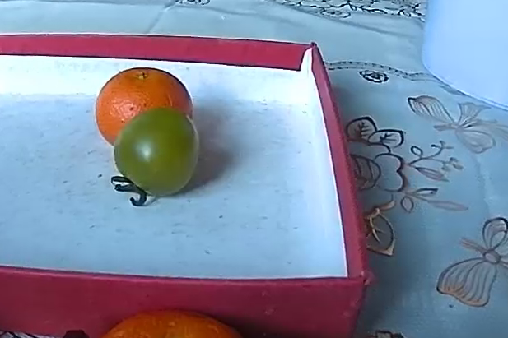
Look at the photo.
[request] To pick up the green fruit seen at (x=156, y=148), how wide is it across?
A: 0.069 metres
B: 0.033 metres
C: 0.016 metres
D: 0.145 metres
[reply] B
